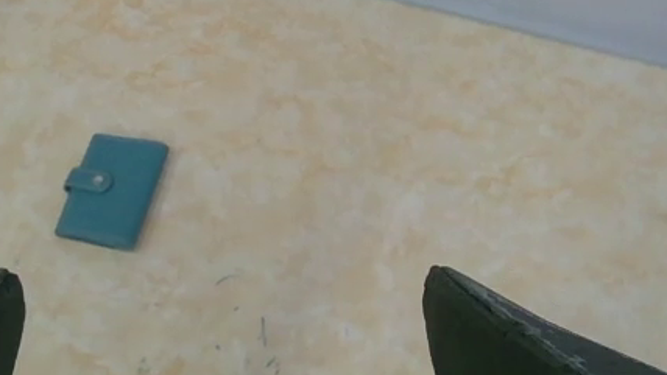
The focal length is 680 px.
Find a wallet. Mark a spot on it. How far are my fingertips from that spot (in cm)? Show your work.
Where the fingertips would meet: pixel (222, 280), depth ~ 14.9 cm
Wallet: pixel (114, 178), depth ~ 60.6 cm
Forward = object depth - fingertip depth = 60.6 - 14.9 = 45.7 cm
Right of the fingertips ~ -10.9 cm
Down from the fingertips ~ -2.8 cm
Straight-line distance = sqrt(forward**2 + right**2 + down**2) = sqrt(45.7**2 + (-10.9)**2 + (-2.8)**2) = 47.1 cm
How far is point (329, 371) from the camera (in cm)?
52.7
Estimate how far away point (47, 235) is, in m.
0.60
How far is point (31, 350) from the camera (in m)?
0.56
